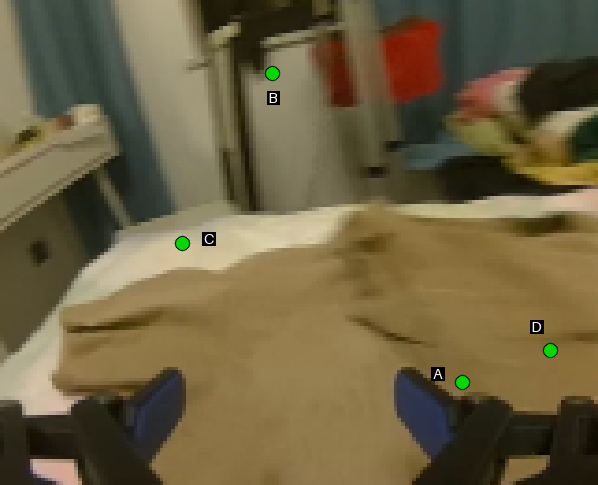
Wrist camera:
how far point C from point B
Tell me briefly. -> Approximately 1.30 meters.
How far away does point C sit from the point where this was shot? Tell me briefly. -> 0.60 meters from the camera.
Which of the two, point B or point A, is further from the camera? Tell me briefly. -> Point B.
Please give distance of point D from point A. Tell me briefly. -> Somewhere around 0.08 meters.
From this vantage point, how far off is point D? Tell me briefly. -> 0.31 meters.
